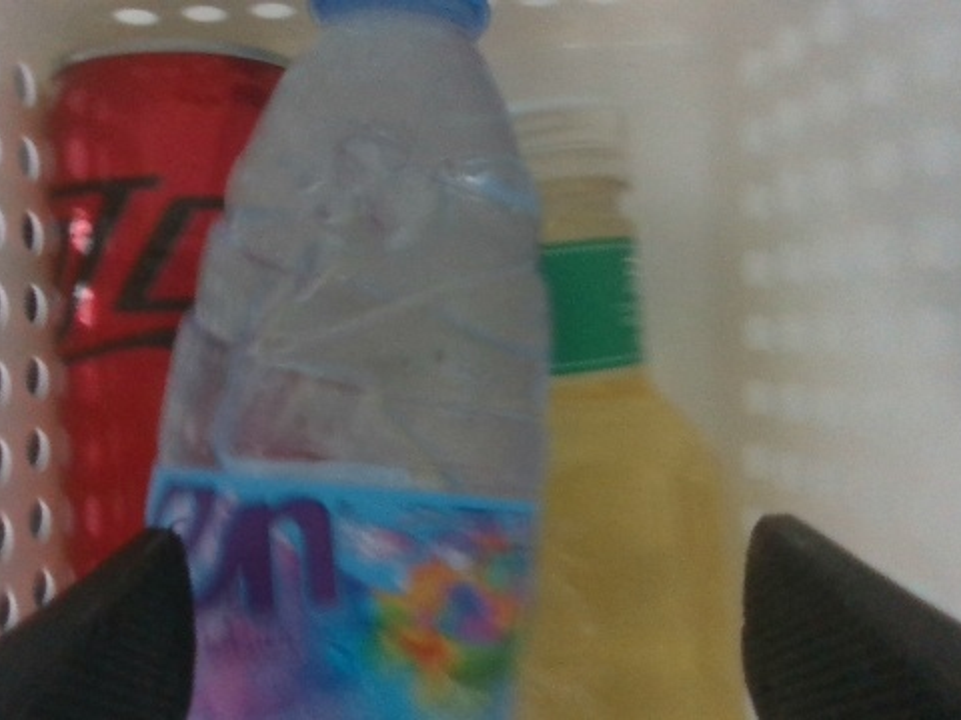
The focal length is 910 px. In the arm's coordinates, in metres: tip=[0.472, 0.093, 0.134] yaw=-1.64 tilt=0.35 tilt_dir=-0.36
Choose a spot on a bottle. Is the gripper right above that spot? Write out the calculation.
Bottle: at (347, 489)
Going straight down, the gripper lands at: (436, 522)
Error right in the picture ≈ -0.016 m
Error up in the picture ≈ 0.006 m
Picture right, in the arm's axes = (cos(yaw), sin(yaw)) = (cos(-1.64), sin(-1.64)) = (-0.069, -0.998)
Picture up, in the arm's axes = (-sin(yaw), cos(yaw)) = (0.998, -0.069)
Move = error right * picture right + error up * picture up = -0.016 * (-0.069, -0.998) + 0.006 * (0.998, -0.069) = (0.007, 0.016) m
Goal = tip + move = (0.472, 0.093) + (0.007, 0.016) = (0.479, 0.109) m
Distance to move = sqrt(0.007^2 + 0.016^2) = 0.017 m
Lined up (within 0.02 m)? 0.017 < 0.02, so yes
